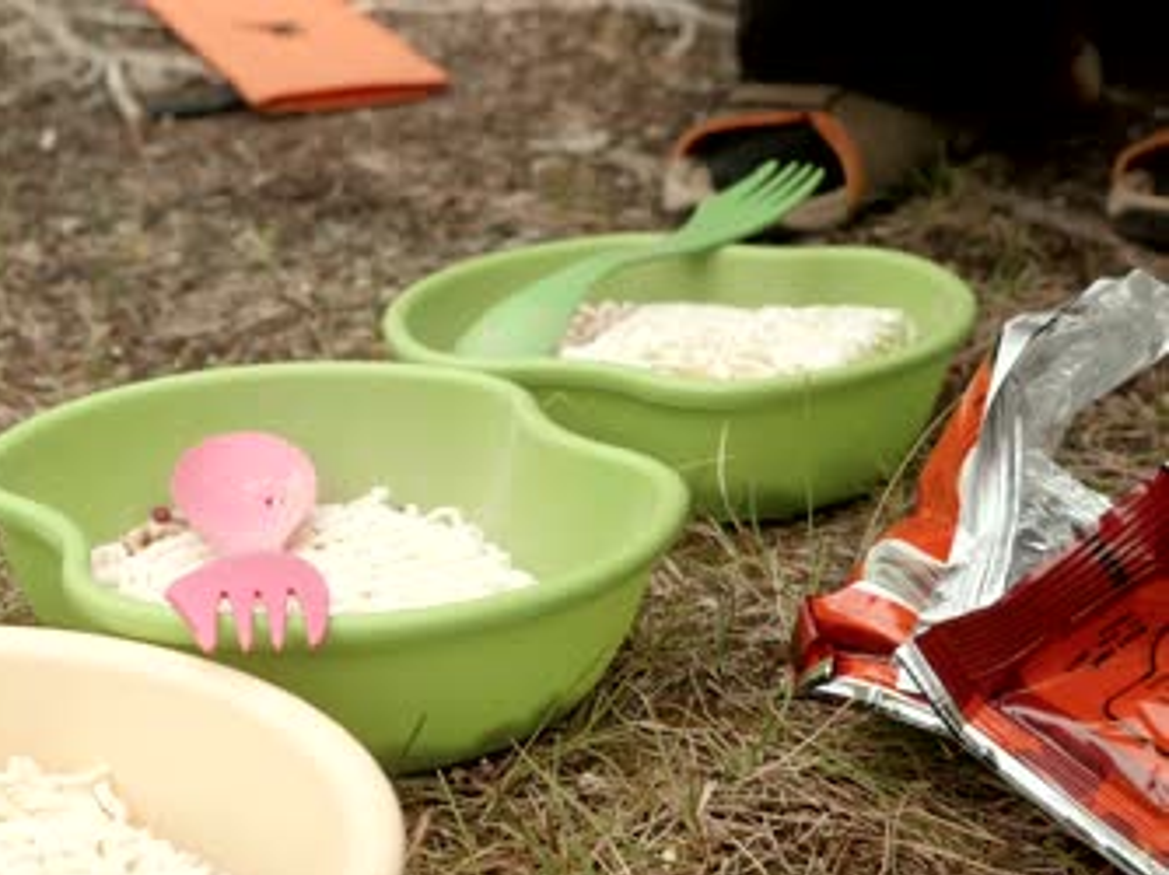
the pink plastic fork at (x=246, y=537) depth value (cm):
101
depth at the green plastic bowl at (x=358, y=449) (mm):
1073
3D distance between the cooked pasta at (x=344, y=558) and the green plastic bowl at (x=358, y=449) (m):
0.06
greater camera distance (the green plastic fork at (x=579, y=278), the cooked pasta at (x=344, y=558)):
green plastic fork
